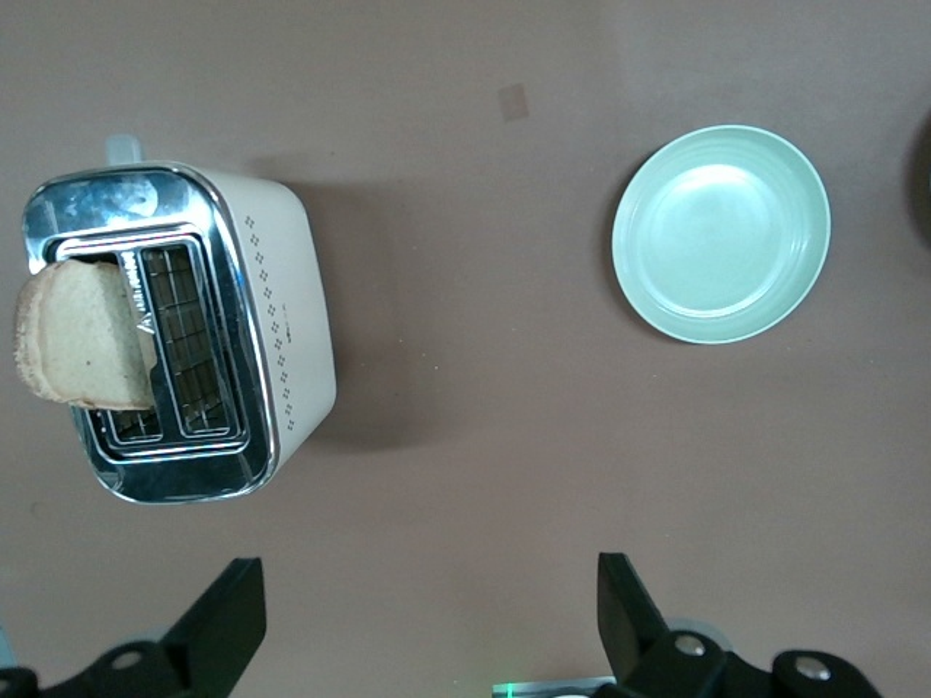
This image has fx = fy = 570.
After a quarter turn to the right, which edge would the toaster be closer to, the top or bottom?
top
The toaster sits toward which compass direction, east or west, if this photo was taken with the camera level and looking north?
west
